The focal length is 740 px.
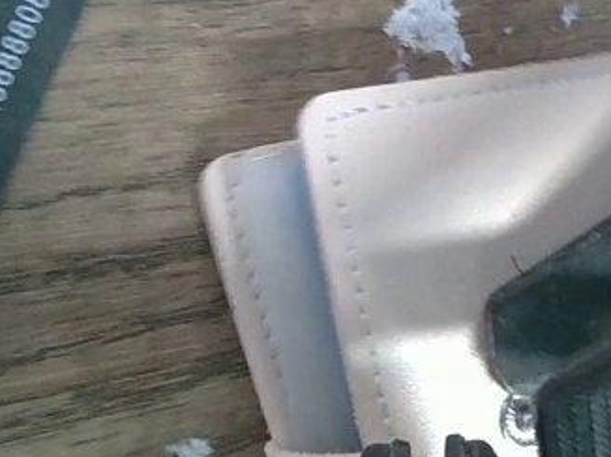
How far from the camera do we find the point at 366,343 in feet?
0.325

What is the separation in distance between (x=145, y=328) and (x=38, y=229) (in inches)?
0.75

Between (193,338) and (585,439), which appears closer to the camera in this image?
(585,439)

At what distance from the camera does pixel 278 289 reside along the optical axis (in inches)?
4.10

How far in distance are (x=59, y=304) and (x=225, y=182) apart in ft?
0.088

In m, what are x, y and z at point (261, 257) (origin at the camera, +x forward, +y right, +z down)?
(0.104, -0.006, 0.004)

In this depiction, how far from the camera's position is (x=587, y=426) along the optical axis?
0.070 meters

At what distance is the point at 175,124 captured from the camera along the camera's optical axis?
108 mm

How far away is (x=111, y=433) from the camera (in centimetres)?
10.5

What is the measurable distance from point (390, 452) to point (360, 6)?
70 mm

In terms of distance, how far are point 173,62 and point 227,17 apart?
0.011m

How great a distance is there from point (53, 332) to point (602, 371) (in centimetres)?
7.0

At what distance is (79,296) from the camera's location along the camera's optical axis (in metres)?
0.104

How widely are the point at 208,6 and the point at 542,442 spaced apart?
0.076m

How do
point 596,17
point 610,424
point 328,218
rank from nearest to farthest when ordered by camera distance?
point 610,424 → point 328,218 → point 596,17

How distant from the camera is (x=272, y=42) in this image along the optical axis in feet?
0.372

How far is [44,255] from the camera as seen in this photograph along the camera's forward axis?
0.103 metres

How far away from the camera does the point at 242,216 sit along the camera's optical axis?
4.09 inches

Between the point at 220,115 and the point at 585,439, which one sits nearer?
the point at 585,439

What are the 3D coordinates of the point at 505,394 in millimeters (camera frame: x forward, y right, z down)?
(105, 29, 24)

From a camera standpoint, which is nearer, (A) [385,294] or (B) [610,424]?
(B) [610,424]

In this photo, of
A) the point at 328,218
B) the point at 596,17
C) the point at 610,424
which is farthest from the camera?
the point at 596,17

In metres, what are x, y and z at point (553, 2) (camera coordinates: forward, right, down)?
(0.131, 0.046, -0.042)
